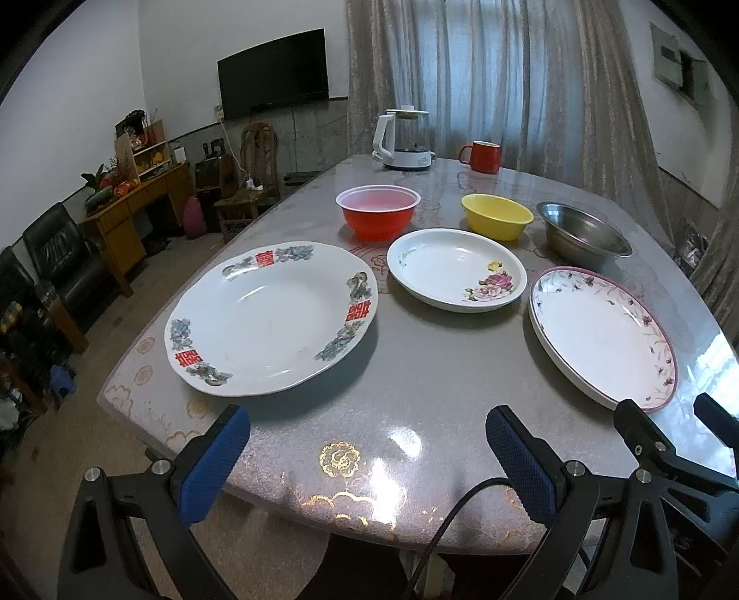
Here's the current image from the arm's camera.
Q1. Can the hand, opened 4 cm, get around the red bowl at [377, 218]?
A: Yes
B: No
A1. B

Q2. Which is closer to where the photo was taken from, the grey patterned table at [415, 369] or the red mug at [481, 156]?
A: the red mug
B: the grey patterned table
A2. B

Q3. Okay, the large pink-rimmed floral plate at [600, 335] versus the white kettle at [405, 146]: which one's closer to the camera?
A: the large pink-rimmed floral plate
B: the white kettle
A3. A

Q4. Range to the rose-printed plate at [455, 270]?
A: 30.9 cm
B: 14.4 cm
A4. A

